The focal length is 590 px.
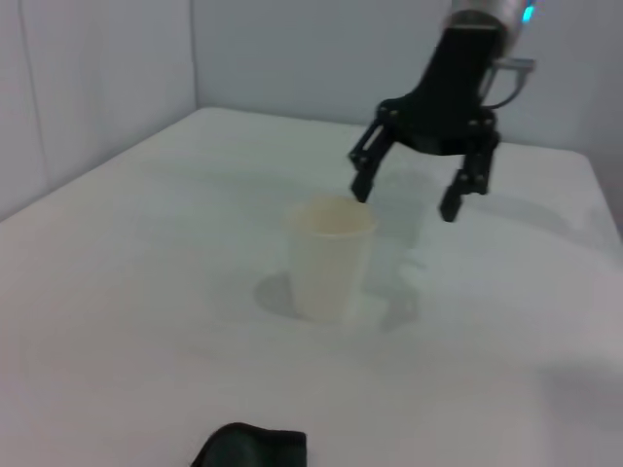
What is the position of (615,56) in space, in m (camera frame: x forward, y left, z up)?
(0.806, -0.418, 0.242)

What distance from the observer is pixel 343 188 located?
69.9 cm

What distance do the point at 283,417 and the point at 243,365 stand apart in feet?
0.180

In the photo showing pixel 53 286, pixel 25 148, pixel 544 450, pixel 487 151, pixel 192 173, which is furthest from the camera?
pixel 192 173

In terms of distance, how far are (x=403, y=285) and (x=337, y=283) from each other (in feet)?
0.330

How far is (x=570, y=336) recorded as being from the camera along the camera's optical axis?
18.10 inches

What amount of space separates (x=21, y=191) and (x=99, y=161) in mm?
137

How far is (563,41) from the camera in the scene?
0.813m

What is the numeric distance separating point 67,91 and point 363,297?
1.294ft

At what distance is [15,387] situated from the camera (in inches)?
14.65

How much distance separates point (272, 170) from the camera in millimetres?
736

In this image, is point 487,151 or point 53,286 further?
point 53,286

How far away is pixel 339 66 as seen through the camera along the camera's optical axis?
2.927 feet

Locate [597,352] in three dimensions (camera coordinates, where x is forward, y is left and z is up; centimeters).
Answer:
(44.3, -21.6, -8.6)

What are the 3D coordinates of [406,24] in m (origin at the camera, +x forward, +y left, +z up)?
(0.843, -0.143, 0.299)

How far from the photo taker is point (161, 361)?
0.403m

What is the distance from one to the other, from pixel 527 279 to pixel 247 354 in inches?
10.63

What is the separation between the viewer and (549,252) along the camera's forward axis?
1.916 feet

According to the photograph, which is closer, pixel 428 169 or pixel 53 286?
pixel 53 286

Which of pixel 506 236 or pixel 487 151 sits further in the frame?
pixel 506 236

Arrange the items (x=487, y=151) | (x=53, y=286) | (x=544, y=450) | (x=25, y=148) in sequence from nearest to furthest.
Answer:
(x=544, y=450) → (x=487, y=151) → (x=53, y=286) → (x=25, y=148)

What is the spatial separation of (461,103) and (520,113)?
506 millimetres

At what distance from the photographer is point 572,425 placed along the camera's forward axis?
1.226ft
